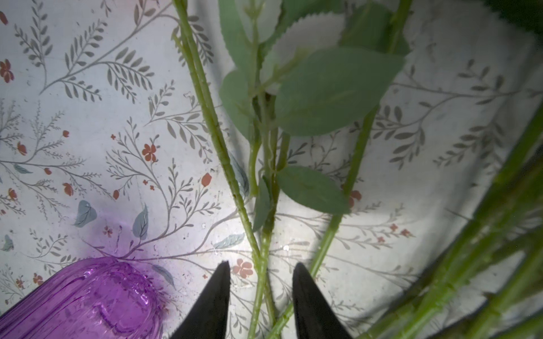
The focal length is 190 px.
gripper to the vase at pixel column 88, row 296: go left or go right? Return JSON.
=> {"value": "left"}
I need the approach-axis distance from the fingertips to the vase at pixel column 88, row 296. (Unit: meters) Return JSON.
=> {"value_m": 0.04}
